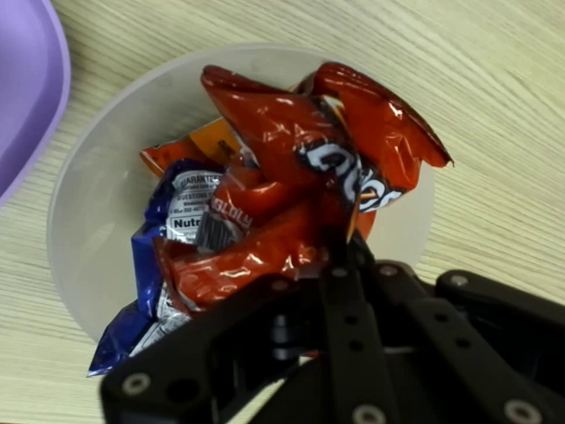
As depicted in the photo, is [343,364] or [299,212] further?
[299,212]

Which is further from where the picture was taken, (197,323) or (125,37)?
(125,37)

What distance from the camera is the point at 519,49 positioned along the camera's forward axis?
30.5 centimetres

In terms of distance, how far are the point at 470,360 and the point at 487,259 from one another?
340mm

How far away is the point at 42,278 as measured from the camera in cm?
29.1

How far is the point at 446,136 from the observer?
32.2 cm

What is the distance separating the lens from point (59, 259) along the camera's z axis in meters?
0.193

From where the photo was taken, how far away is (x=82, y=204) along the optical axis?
211mm

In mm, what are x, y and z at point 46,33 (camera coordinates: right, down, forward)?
(-122, -93, 218)

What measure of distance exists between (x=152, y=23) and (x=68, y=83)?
0.195ft

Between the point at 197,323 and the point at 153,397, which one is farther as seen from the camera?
the point at 197,323

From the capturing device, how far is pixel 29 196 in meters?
0.261

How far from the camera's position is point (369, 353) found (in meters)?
0.088

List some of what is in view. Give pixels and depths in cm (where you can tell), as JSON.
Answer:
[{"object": "orange packet", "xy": [216, 141], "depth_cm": 23.6}, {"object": "pale translucent bowl", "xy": [99, 235]}, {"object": "crumpled red snack bag", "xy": [287, 135], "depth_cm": 14.6}]

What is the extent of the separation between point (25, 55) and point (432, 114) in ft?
0.847

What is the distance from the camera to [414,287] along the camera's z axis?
4.81 inches

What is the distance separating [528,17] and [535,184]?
0.136m

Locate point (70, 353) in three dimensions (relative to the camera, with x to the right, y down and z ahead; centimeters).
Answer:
(-16.3, 10.9, 32.4)
